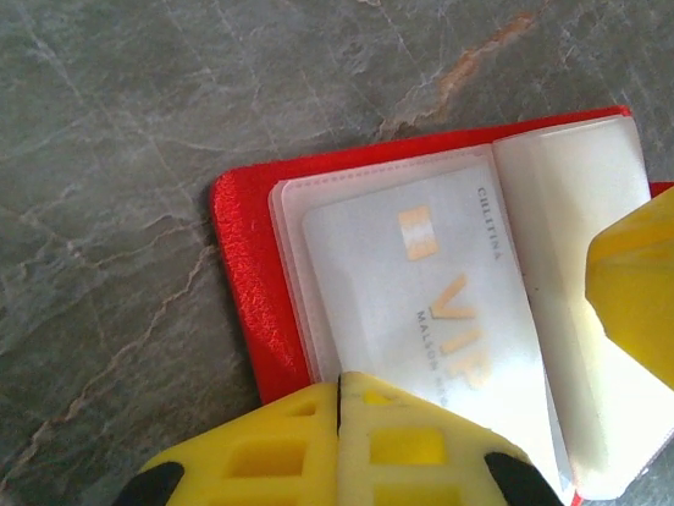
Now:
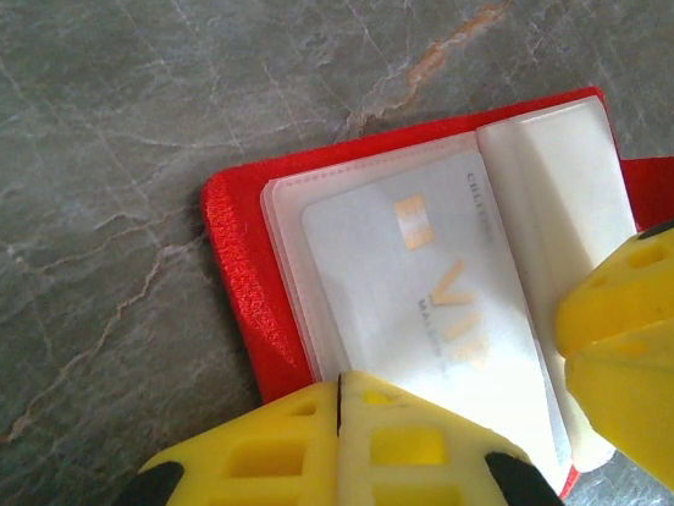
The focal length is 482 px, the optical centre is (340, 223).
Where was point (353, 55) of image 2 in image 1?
[387, 64]
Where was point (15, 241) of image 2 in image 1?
[74, 237]
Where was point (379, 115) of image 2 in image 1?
[411, 122]
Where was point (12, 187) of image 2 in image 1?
[72, 188]
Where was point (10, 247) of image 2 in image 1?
[69, 243]
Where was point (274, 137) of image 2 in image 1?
[310, 143]
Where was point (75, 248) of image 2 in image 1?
[126, 246]
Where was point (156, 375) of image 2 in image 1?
[197, 366]
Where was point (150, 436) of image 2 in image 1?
[190, 423]
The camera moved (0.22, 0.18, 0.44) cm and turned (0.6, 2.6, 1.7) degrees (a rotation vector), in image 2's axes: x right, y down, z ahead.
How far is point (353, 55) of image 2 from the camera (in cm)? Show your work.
Match in image 1: (387, 64)
Lens distortion: small
With the camera's turn undone = (387, 64) rotated by (-0.6, -2.6, -1.7) degrees = (360, 69)
Shift in y = 69 - 55 = 14 px
Pixels from centre = 69 - 223 = -154 px
Depth = (focal length × move down - pixels from centre × move ahead) / shift = (482 × 0.18 - (-154) × 0.44) / 14 = (86.76 - (-67.76)) / 14 = 154.52 / 14 = 11.0 cm
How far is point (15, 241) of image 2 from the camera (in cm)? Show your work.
Match in image 1: (74, 237)
Lens distortion: small
With the camera's turn undone = (74, 237) rotated by (-0.6, -2.6, -1.7) degrees = (45, 251)
Shift in x = 45 - 15 = 30 px
Pixels from centre = 45 - 340 = -295 px
Depth = (focal length × move right - pixels from centre × move ahead) / shift = (482 × 0.22 - (-295) × 0.44) / 30 = (106.04 - (-129.8)) / 30 = 235.84 / 30 = 7.9 cm
